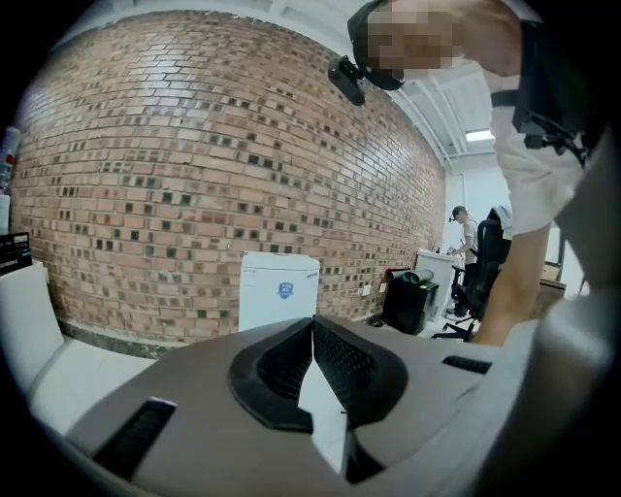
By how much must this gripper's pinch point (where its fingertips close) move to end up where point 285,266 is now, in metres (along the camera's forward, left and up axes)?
(0.484, 0.116, -0.037)

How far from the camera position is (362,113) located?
0.928 meters

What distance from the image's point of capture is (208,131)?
50.2 cm

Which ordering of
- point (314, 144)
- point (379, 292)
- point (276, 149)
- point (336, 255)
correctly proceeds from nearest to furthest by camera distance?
point (276, 149), point (314, 144), point (336, 255), point (379, 292)

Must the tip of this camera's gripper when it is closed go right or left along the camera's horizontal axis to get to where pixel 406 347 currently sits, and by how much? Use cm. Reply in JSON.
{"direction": "right", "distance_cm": 3.4}

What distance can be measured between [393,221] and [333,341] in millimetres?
1434

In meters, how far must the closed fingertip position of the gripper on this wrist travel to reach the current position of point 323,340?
0.025

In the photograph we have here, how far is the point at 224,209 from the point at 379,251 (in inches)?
46.80

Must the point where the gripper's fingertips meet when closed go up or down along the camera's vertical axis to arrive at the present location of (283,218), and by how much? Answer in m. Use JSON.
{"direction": "up", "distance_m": 0.189}

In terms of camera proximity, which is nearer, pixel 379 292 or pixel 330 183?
pixel 330 183

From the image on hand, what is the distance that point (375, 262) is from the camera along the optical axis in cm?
120.4

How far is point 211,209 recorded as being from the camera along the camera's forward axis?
0.581 meters

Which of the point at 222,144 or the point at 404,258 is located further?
the point at 404,258

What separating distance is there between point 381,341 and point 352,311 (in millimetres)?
1249

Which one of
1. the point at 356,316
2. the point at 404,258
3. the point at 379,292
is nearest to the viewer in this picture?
the point at 356,316

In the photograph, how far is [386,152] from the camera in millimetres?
1115

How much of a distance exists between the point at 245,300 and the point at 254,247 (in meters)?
0.270

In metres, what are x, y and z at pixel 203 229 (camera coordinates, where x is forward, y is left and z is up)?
(0.576, 0.495, 0.068)

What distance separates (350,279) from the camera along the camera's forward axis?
3.541 ft

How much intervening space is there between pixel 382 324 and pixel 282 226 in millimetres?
1373

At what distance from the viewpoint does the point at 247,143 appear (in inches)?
23.87

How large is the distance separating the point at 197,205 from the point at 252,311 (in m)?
0.526

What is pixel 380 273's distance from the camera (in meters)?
1.274

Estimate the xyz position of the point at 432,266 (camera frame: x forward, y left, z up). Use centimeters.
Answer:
(148.0, -146.0, -26.7)

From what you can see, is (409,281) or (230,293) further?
(409,281)

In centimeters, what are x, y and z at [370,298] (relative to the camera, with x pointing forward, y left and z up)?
(125.2, -53.4, -49.7)

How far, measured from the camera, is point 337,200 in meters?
0.912
